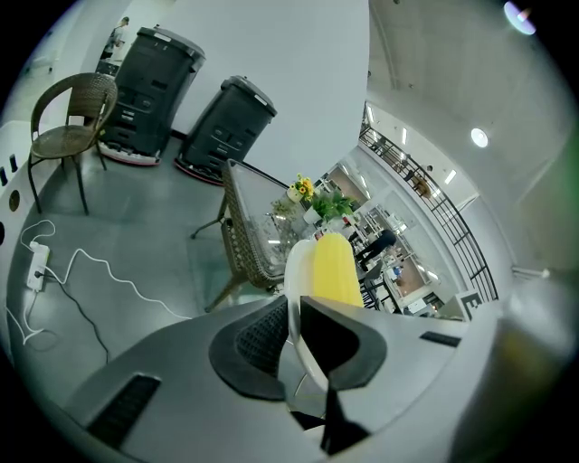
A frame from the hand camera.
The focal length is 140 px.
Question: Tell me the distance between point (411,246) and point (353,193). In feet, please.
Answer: I'd say 9.1 feet.

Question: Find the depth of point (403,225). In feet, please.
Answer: I'd estimate 12.1 feet.

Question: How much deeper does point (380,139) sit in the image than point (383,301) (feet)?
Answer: Depth difference is 6.2 feet.

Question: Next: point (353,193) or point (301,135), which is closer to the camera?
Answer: Point (301,135) is closest.

